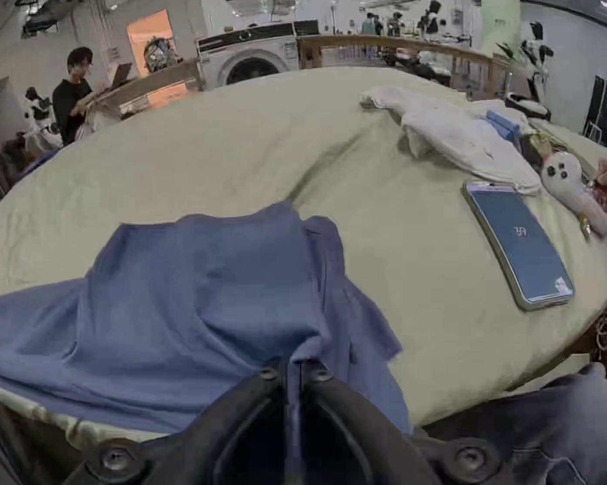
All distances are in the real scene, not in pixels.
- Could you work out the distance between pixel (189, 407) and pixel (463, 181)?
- Roughly 32.6 centimeters in a straight line.
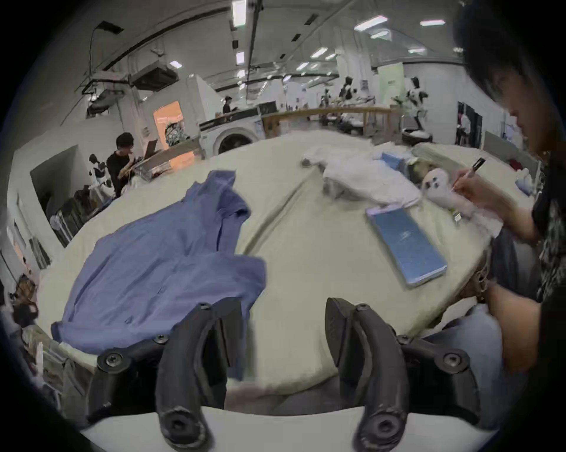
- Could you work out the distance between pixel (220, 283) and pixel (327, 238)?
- Roughly 16.2 centimeters in a straight line.
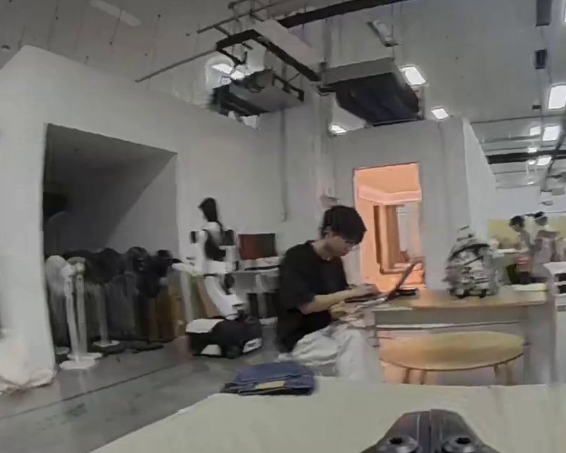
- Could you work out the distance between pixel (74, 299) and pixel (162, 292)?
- Roughly 122.9 centimeters in a straight line.
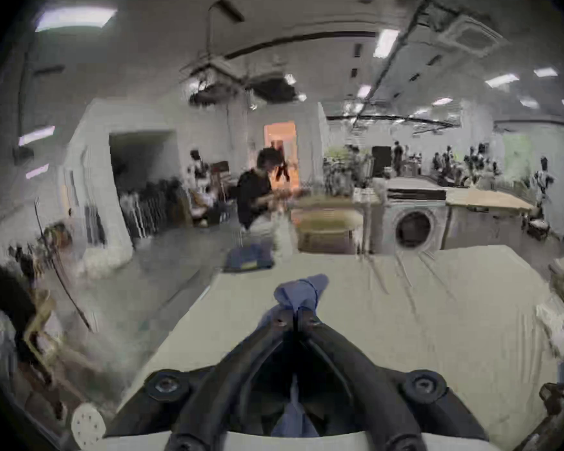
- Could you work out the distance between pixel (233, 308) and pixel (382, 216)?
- Roughly 132.4 centimeters in a straight line.
